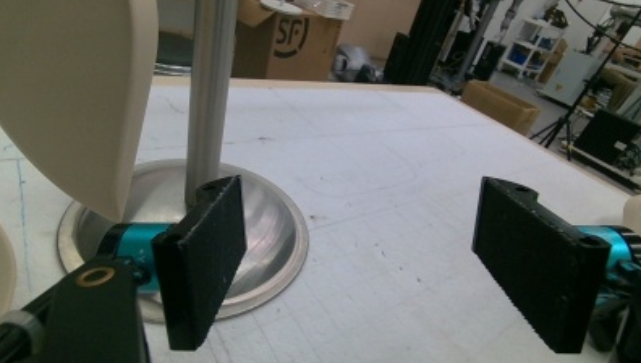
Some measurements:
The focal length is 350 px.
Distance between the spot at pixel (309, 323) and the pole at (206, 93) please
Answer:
13.3 cm or so.
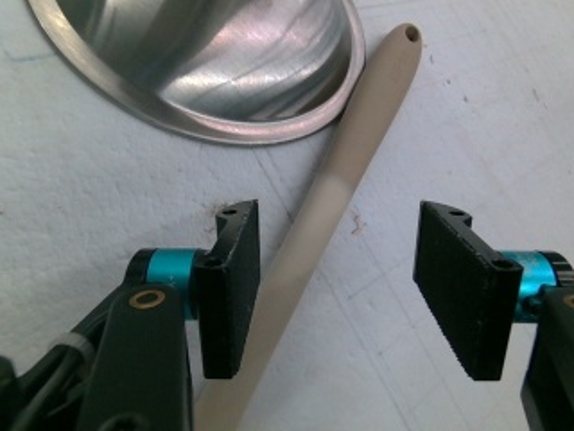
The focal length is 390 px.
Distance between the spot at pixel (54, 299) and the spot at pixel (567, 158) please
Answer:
29.3 cm or so.
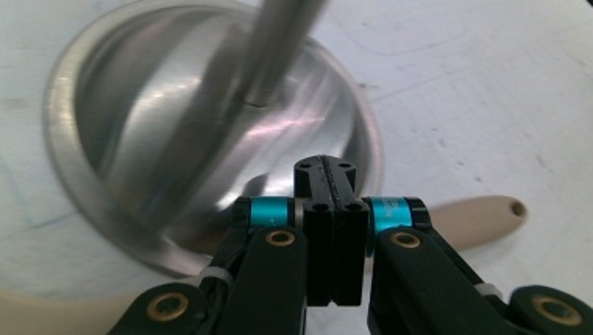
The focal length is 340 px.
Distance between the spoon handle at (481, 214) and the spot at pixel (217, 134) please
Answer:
14.2 cm or so.
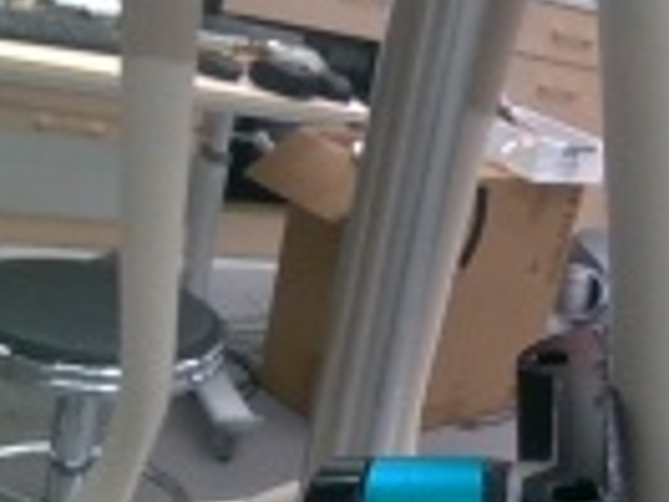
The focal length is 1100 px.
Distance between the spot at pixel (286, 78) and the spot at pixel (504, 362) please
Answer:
73.7 cm or so.
